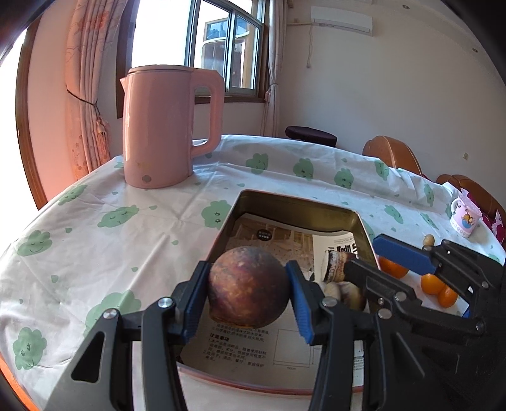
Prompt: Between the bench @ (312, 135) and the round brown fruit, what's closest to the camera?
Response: round brown fruit

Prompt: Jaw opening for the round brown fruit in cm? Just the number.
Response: 4.3

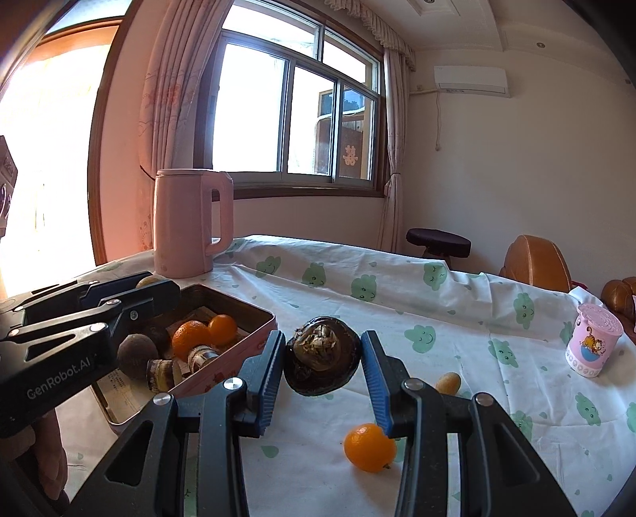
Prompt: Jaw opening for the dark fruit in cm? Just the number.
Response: 3.4

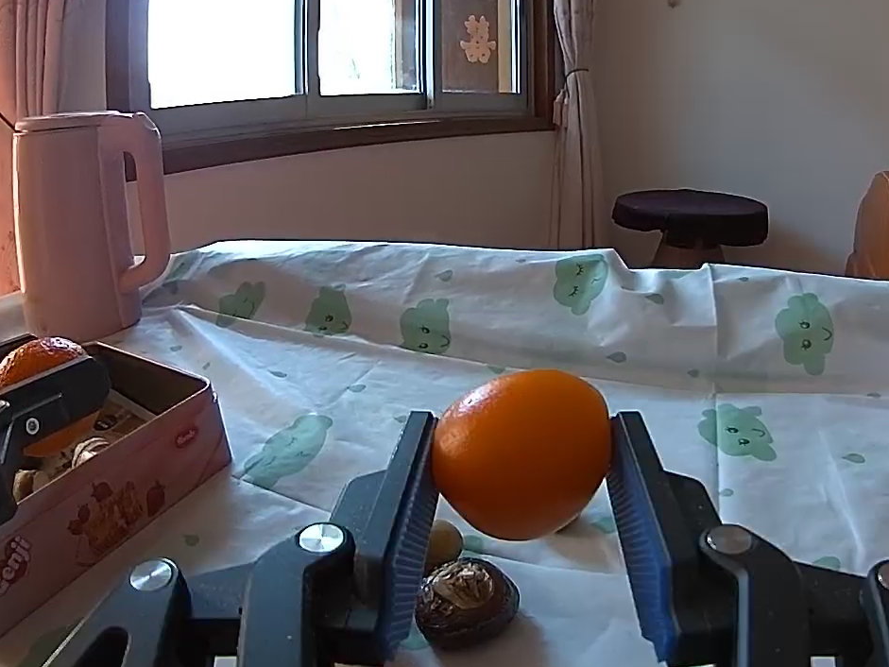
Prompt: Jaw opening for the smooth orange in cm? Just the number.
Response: 3.6

